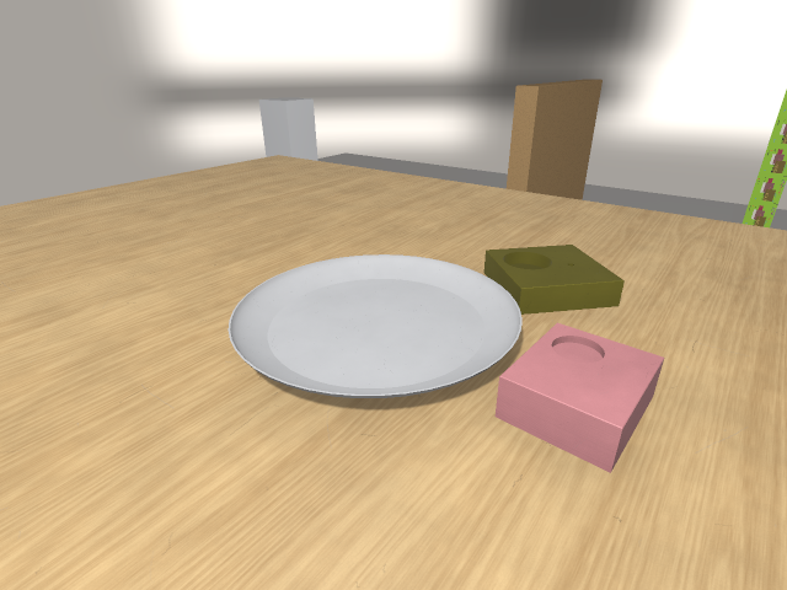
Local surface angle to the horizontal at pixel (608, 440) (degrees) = 90°
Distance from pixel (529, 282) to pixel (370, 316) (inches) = 5.9 in
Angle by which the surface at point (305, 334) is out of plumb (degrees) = 90°
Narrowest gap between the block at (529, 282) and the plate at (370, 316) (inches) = 0.4 in
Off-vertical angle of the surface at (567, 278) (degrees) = 89°
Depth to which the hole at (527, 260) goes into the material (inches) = 0.6 in
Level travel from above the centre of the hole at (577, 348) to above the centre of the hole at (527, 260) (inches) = 7.0 in
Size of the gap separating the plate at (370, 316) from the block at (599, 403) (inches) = 0.6 in
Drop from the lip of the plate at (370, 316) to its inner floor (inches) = 0.6 in
